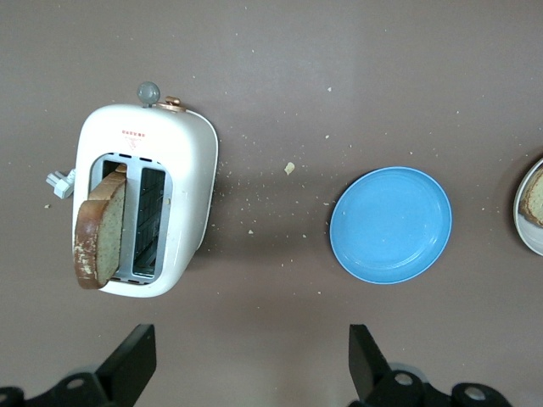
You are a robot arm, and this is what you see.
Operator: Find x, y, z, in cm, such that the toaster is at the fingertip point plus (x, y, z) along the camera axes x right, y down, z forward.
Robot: (-10.6, -12.9, 17.9)
